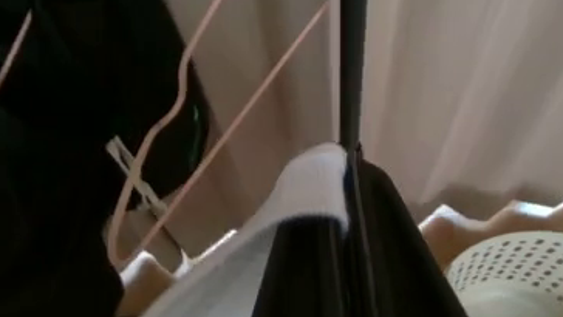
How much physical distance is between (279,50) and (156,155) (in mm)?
238

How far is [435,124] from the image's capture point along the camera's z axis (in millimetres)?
932

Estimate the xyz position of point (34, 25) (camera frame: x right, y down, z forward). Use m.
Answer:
(-0.225, -0.121, 0.476)

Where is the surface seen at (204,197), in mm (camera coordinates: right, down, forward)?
(-167, 87, 1115)

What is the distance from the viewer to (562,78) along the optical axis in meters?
0.809

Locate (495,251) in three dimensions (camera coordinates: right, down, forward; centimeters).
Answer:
(49.6, 21.5, 112.7)

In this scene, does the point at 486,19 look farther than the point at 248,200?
No

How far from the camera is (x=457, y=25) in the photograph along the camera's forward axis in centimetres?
73.4

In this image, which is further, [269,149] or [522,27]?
[269,149]

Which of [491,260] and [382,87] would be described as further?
[491,260]

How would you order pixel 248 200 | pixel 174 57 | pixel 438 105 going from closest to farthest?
pixel 174 57, pixel 438 105, pixel 248 200

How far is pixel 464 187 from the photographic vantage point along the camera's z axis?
116.5 cm

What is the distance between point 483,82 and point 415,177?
32.2cm

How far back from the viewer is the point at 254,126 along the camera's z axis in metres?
0.912

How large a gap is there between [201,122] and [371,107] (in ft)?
1.023

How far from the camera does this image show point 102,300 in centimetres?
60.5

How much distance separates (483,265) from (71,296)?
0.968 meters

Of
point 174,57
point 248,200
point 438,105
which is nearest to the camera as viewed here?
point 174,57

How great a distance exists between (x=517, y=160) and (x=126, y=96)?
2.646ft

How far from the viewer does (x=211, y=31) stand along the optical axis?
2.348 ft

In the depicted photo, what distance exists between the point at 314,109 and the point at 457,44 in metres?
0.249

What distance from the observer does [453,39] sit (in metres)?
0.755

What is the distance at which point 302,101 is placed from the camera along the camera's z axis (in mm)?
846
